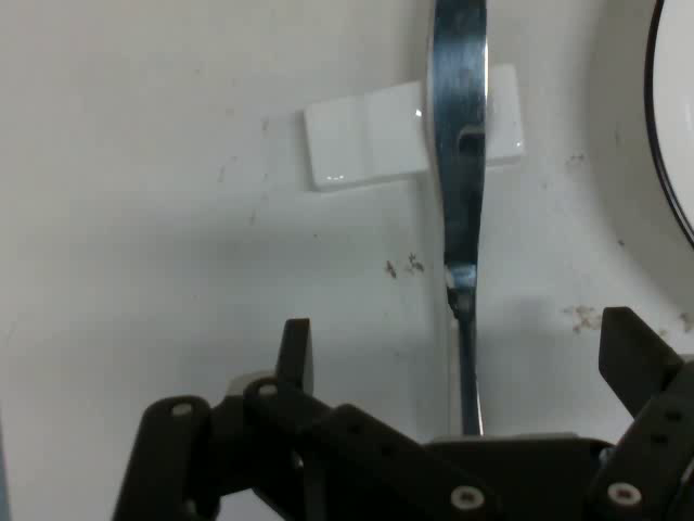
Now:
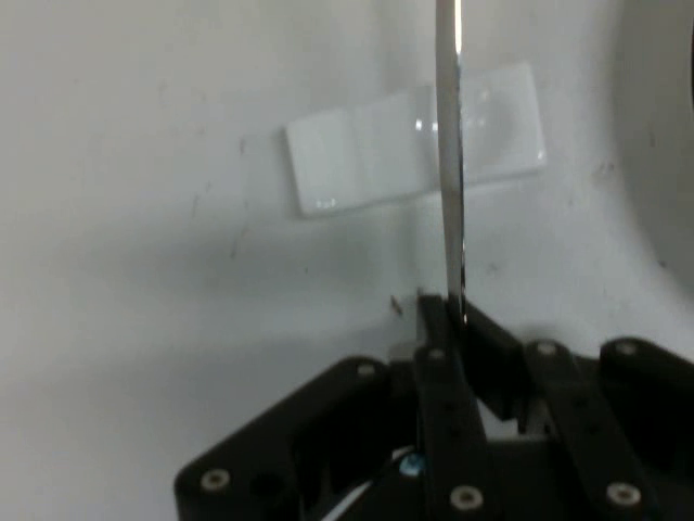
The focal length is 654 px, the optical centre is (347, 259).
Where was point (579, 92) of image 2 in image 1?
[557, 92]
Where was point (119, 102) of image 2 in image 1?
[161, 82]
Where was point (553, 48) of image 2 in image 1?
[537, 53]
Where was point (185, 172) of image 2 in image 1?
[215, 145]
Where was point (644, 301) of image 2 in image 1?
[604, 274]
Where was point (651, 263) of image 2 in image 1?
[611, 242]
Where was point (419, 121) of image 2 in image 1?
[418, 110]
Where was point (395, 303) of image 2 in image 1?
[390, 267]
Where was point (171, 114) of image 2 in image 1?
[205, 95]
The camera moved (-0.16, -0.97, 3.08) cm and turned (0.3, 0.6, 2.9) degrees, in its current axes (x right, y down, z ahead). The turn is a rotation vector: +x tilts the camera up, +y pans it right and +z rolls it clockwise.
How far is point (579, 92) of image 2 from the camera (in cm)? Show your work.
Same point in image 1: (557, 92)
Lens distortion: small
Without the rotation = (557, 92) rotated by (-0.3, -0.6, -2.9) degrees = (541, 86)
Disparity in x = 541 − 579 = -38 px
Pixels from centre = 541 − 347 = 194 px
Depth = (focal length × move right − pixels from centre × move ahead) ÷ disparity = (654 × (-0.16) − 194 × 3.08) ÷ (-38) = (-104.64 − 597.52) ÷ (-38) = -702.16 ÷ (-38) = 18.5 cm
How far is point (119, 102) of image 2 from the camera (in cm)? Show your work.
Same point in image 1: (161, 82)
Lens distortion: small
Without the rotation = (161, 82) rotated by (-0.3, -0.6, -2.9) degrees = (145, 95)
Disparity in x = 145 − 119 = 26 px
Pixels from centre = 145 − 347 = -202 px
Depth = (focal length × move right − pixels from centre × move ahead) ÷ disparity = (654 × (-0.16) − (-202) × 3.08) ÷ 26 = (-104.64 − (-622.16)) ÷ 26 = 517.52 ÷ 26 = 19.9 cm
